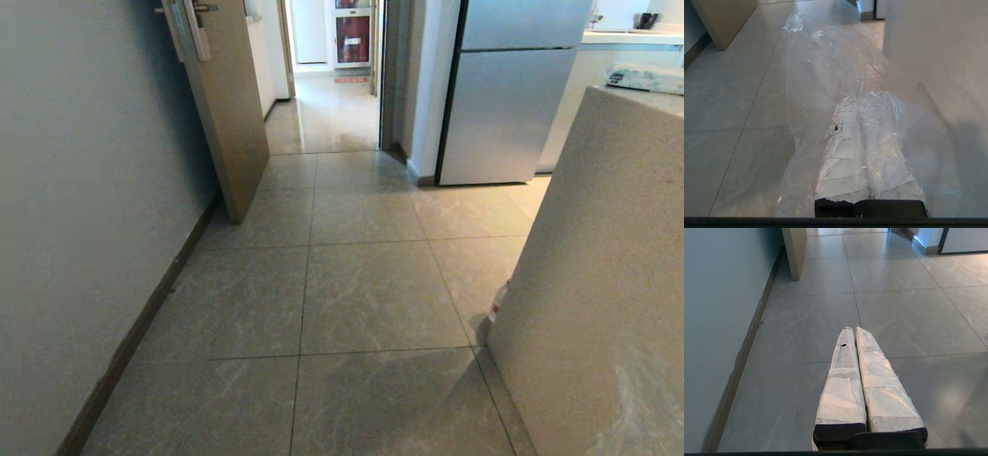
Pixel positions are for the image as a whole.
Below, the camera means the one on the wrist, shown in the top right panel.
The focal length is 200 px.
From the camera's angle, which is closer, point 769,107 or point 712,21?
point 769,107

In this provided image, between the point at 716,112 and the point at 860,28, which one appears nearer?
the point at 716,112

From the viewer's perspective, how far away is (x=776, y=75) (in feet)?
4.349

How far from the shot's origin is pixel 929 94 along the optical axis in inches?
12.80

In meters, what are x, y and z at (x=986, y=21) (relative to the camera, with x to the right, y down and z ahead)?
(0.141, -0.086, 0.187)

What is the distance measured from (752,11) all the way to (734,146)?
1.729 metres

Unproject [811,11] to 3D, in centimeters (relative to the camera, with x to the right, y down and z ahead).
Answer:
(-24.9, -103.8, 206.9)

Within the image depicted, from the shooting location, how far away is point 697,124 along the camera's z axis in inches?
42.20

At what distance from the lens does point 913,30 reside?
400 millimetres

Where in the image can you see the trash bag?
(827, 63)

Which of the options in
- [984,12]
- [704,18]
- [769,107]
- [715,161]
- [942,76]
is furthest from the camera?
[704,18]

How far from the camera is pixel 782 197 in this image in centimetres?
77.1

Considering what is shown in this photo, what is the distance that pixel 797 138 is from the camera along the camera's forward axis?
949 mm

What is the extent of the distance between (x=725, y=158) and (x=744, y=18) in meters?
1.553

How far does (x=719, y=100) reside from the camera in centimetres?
119.7

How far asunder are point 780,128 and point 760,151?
0.141 metres

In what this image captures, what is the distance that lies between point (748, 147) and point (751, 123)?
154 mm

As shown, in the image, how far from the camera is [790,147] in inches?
36.50
